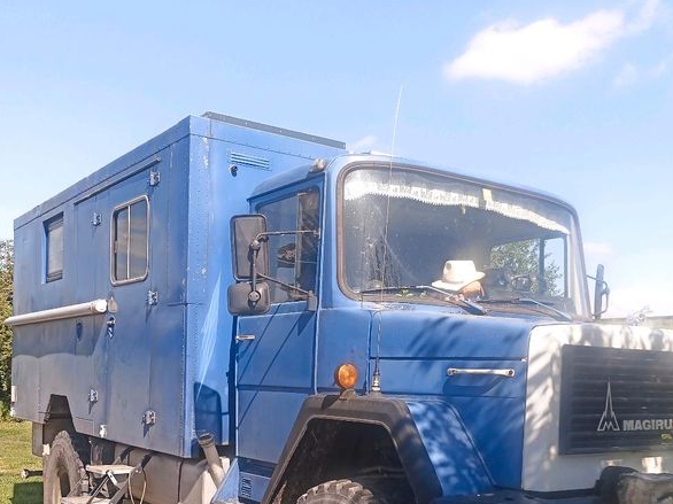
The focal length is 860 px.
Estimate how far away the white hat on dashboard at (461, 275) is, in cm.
437.1
